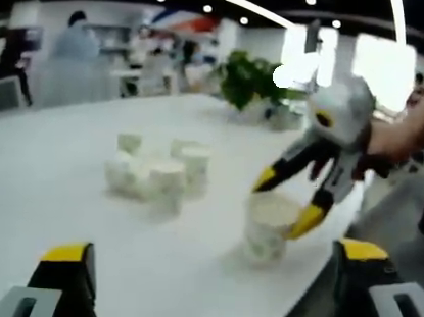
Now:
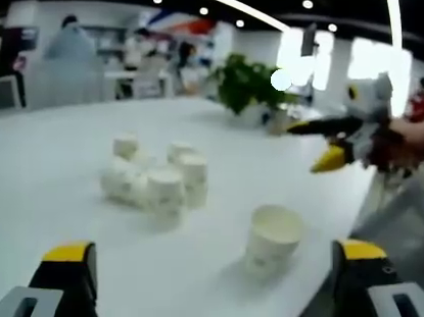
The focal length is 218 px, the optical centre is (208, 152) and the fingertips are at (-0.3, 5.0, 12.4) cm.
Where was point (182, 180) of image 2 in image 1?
[184, 171]
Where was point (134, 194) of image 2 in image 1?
[137, 186]
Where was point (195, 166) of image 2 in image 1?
[197, 158]
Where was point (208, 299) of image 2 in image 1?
[206, 284]
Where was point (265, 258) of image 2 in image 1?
[263, 244]
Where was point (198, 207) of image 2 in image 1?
[199, 196]
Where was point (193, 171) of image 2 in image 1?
[195, 163]
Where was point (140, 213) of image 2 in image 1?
[143, 204]
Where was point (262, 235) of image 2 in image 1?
[260, 222]
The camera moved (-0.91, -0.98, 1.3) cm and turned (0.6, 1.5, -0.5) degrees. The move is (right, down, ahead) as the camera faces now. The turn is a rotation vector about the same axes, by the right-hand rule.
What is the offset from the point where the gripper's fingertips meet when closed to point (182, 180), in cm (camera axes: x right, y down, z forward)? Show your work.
Match in image 1: (184, 171)
Lens distortion: small
With the camera's turn undone = (184, 171) rotated by (-0.6, -1.5, 0.5) degrees = (178, 173)
Parallax in y = 173 - 180 = -7 px, too small to triangulate
Depth by eye ≈ 30.9 cm
Right of the camera = (x - centre x) × depth / focal length = (182 - 208) × 30.9 / 218 = -3.7 cm
Down from the camera = (y - centre y) × depth / focal length = (180 - 152) × 30.9 / 218 = 4.0 cm
From the fingertips = (right, down, depth) - fingertips = (-3.7, 4.0, 30.9) - (-0.3, 5.0, 12.4) = (-3.4, -1.0, 18.5) cm
Would closing now pinch that exact spot? no
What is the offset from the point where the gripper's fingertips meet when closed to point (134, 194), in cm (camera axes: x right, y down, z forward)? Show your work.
Match in image 1: (137, 186)
Lens distortion: small
With the camera's turn undone = (137, 186) rotated by (-0.6, -1.5, 0.5) degrees = (130, 188)
Parallax in y = 188 - 194 = -6 px, too small to triangulate
Depth by eye ≈ 33.1 cm
Right of the camera ≈ -11.9 cm
Down from the camera ≈ 6.8 cm
From the fingertips = (right, down, depth) - fingertips = (-11.9, 6.8, 33.1) - (-0.3, 5.0, 12.4) = (-11.6, 1.8, 20.7) cm
Would closing now pinch that exact spot? no
